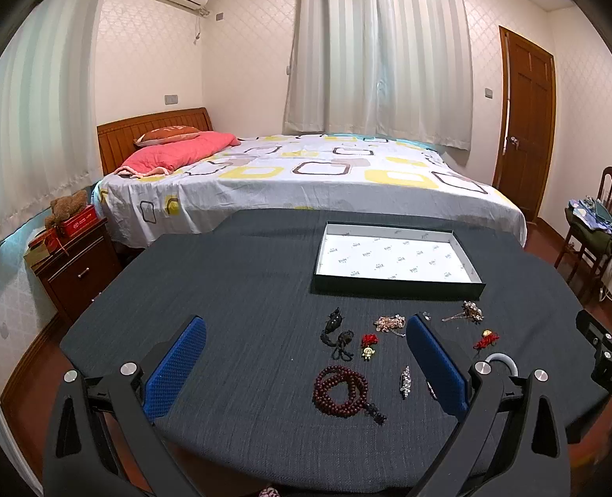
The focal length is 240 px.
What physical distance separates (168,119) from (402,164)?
1.763 meters

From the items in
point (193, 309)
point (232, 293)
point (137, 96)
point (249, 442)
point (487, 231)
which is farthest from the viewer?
point (137, 96)

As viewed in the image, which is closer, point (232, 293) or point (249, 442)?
point (249, 442)

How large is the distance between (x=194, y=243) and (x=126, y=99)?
5.006 feet

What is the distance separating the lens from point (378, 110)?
5.630 feet

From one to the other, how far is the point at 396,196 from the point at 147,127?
1.711 m

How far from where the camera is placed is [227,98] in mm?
1915

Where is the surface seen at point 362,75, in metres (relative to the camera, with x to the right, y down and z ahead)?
(0.462, -1.414, 1.572)

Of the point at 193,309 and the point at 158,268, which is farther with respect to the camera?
the point at 158,268

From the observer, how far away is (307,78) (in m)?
1.670

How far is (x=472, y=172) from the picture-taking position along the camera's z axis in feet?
5.959

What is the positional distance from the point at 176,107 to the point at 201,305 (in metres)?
2.064

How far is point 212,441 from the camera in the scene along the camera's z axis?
193mm

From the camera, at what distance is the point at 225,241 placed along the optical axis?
0.575 m

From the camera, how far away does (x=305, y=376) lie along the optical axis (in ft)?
0.908

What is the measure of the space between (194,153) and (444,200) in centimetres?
131.1

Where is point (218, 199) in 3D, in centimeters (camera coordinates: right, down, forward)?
(-31.7, -17.7, 83.3)

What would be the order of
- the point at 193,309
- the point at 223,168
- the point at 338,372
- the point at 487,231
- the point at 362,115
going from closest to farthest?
1. the point at 338,372
2. the point at 193,309
3. the point at 487,231
4. the point at 223,168
5. the point at 362,115

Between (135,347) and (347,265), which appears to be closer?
(135,347)

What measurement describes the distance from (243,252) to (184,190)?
524mm

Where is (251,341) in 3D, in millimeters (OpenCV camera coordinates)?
(-79, 134, 325)

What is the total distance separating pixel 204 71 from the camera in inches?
69.76

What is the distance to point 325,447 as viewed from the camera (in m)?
0.194
